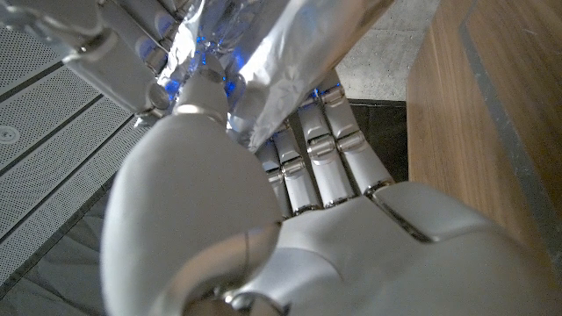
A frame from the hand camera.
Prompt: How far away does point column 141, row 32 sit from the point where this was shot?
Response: About 12.9 centimetres

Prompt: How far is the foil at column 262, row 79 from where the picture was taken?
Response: About 9.8 centimetres

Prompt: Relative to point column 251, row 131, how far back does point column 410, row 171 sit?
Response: About 38.1 centimetres

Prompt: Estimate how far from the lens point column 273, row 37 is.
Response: About 8.9 centimetres

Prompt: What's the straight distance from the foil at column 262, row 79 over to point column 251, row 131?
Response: About 2.7 centimetres

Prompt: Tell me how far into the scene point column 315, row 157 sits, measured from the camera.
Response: About 10.4 centimetres

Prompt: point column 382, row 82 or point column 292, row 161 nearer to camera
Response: Point column 292, row 161

